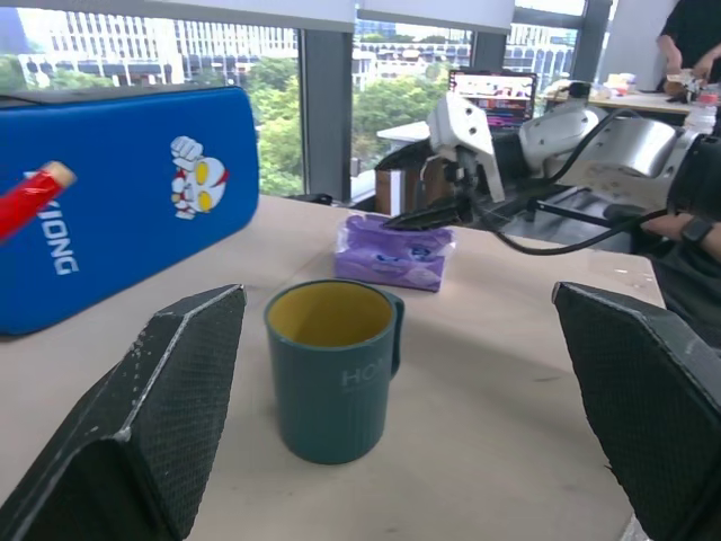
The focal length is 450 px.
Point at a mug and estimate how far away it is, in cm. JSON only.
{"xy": [332, 366], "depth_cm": 23.5}
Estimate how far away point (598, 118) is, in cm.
33.8
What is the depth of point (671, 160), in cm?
31.2
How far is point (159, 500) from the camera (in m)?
0.06
